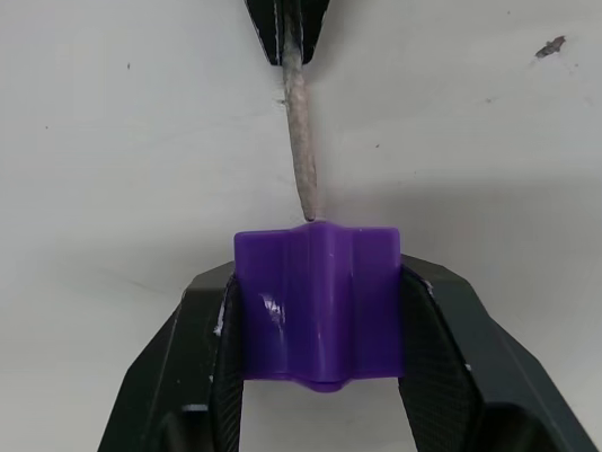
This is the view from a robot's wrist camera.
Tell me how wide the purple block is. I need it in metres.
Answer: about 0.029 meters
